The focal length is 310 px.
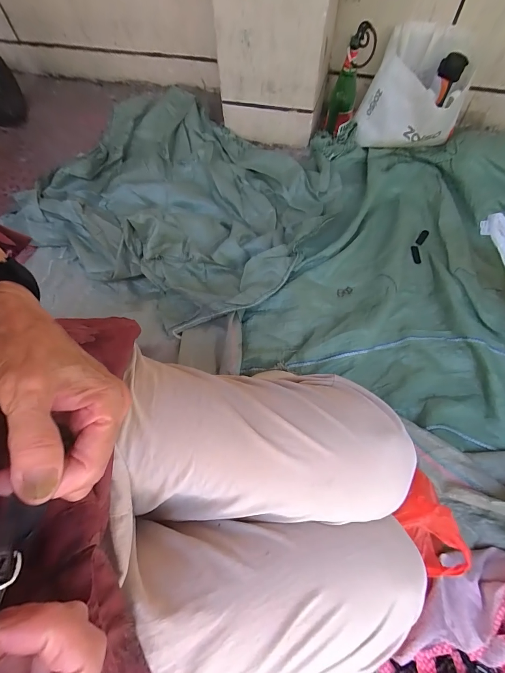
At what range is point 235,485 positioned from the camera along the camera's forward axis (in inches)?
9.81

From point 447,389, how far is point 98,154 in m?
1.180

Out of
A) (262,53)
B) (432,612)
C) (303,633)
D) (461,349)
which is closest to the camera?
(303,633)

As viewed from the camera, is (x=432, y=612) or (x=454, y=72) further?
(x=454, y=72)

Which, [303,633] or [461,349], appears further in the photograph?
[461,349]

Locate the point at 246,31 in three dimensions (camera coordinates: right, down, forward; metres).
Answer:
(-0.015, -0.744, 0.767)

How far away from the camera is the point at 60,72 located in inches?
42.49

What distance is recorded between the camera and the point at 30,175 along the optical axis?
37.69 inches

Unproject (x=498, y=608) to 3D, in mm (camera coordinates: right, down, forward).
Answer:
(373, 414, 477)

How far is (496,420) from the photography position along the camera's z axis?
644 mm

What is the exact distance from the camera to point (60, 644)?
0.470ft

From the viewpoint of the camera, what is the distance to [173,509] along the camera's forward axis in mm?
303

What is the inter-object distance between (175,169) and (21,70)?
72.1cm

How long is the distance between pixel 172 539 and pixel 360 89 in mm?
1297

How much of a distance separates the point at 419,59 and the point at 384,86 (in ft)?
0.815

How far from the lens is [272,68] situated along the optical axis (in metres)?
0.845

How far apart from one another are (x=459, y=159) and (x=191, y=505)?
112.7cm

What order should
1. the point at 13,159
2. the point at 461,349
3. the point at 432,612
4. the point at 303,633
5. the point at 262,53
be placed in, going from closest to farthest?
the point at 303,633 → the point at 432,612 → the point at 461,349 → the point at 262,53 → the point at 13,159

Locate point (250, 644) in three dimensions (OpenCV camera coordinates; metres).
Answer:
(-0.001, 0.208, 0.212)

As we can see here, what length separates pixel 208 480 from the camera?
0.828 feet

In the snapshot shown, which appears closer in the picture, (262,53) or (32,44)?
(262,53)

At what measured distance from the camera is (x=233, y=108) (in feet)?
3.091

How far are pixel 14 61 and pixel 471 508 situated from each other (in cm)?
182.8
